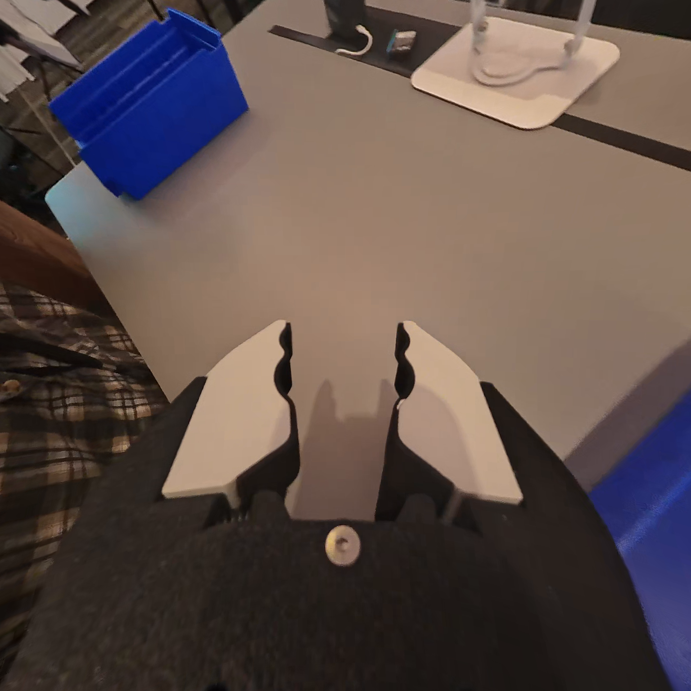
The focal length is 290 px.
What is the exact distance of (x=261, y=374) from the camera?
0.304 feet

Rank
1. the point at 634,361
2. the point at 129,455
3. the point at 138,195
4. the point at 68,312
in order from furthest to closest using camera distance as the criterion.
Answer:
the point at 138,195 > the point at 68,312 > the point at 634,361 > the point at 129,455

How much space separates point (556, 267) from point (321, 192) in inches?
12.32

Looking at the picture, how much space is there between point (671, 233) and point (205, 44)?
0.725 m

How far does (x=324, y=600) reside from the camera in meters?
0.043

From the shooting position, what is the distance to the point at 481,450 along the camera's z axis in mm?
70

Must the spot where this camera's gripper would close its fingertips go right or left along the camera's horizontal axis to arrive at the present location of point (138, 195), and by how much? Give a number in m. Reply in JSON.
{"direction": "left", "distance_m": 0.367}

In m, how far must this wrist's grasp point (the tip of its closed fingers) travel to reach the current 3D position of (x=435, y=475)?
0.090

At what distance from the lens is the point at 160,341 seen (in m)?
0.401

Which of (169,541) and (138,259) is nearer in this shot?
(169,541)

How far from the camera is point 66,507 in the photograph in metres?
0.276

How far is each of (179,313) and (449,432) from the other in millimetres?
431

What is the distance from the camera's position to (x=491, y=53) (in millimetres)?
411

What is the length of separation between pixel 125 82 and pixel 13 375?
584 mm

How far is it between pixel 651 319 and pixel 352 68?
0.573 metres

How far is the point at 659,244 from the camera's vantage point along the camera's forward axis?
283mm

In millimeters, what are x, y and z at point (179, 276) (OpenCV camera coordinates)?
(-249, -103, 433)

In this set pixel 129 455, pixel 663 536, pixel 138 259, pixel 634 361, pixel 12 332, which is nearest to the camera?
pixel 129 455

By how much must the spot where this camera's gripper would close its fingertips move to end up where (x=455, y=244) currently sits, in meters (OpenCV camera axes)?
(0.128, -0.108, 0.195)

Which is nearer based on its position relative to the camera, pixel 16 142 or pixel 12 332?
pixel 12 332

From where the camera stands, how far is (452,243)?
33.9 centimetres

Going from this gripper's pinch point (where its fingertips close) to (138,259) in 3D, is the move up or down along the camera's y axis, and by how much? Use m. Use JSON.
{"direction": "up", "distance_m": 0.130}

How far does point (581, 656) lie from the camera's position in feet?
0.127

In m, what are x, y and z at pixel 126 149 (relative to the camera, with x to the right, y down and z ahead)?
(-0.344, -0.309, 0.456)

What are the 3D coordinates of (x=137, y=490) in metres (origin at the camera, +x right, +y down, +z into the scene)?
(-0.043, 0.030, 0.060)

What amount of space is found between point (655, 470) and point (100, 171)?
726 mm

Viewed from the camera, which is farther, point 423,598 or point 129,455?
point 129,455
